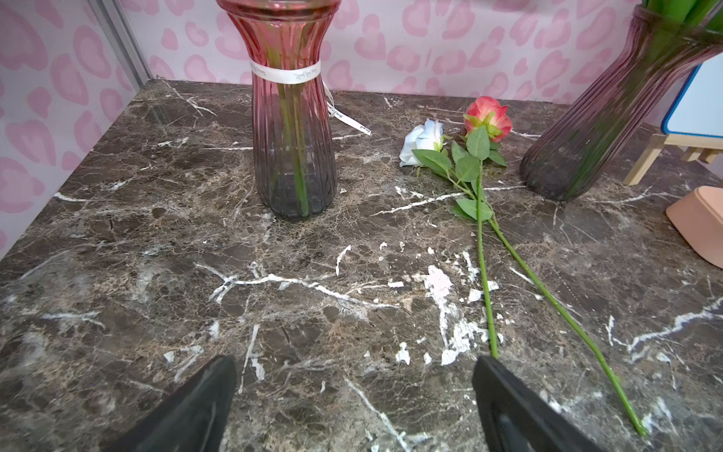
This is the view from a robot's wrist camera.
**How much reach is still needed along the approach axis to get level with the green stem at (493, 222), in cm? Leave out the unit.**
26.1

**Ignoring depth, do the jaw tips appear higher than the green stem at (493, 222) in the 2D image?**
no

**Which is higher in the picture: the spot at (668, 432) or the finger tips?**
the finger tips

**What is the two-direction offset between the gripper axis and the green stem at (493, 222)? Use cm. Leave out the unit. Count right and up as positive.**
(20.0, -7.1)

